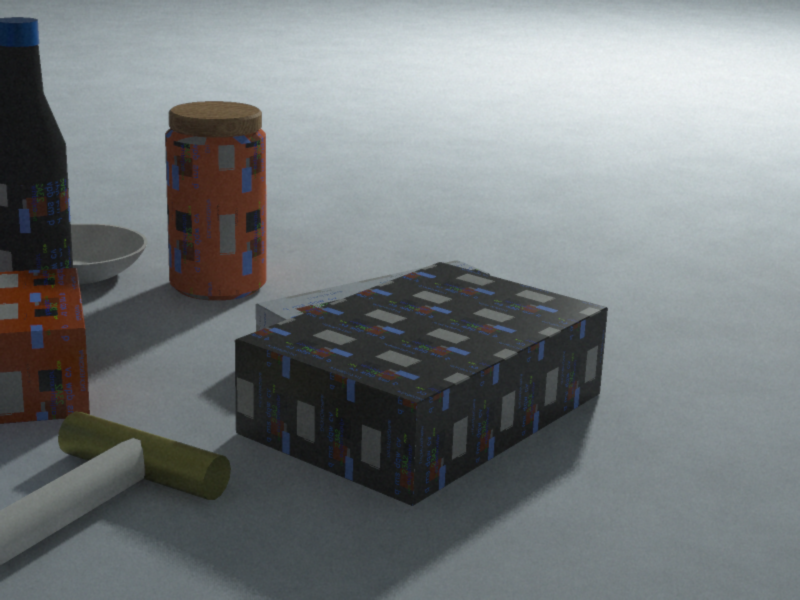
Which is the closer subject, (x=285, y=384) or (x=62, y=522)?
(x=62, y=522)

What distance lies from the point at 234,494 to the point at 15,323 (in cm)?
19.5

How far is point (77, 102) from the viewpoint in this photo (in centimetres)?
180.1

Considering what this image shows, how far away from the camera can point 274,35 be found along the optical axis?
96.06 inches

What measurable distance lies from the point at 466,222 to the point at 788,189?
41.5 cm

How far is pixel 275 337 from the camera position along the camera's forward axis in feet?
2.68

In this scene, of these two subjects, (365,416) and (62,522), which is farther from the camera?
(365,416)

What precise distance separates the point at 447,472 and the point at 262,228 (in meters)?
0.37

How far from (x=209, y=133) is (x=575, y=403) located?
1.188 ft

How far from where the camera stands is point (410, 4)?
2946 millimetres

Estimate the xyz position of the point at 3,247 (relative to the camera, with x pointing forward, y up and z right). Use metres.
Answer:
(0.973, 0.039, -0.298)

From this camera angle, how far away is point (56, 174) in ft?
3.17

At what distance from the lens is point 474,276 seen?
943 mm

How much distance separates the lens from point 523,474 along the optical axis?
79.6 cm

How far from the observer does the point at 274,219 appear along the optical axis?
1.29 metres

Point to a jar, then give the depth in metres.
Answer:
(216, 199), 1.033 metres

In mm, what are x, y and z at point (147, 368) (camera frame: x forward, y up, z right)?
(931, -49, -182)

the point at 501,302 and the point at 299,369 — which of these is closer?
the point at 299,369

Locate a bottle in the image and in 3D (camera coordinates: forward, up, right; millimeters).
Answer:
(30, 159), at (949, 103, -271)
